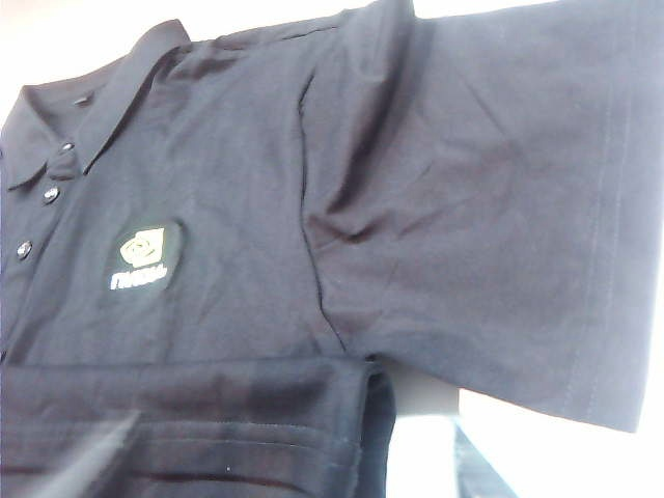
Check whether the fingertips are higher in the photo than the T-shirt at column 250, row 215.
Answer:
no
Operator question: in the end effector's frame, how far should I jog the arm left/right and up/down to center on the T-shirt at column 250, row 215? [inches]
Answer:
left: 1.5 inches / down: 1.1 inches
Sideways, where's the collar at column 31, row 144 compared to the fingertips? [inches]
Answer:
left: 9.3 inches
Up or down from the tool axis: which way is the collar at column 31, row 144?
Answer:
down
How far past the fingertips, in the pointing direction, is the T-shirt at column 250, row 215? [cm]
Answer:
14.5 centimeters
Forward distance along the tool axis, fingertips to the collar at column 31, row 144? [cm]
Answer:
28.9 centimeters
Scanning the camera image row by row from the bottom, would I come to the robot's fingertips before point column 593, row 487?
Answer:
no
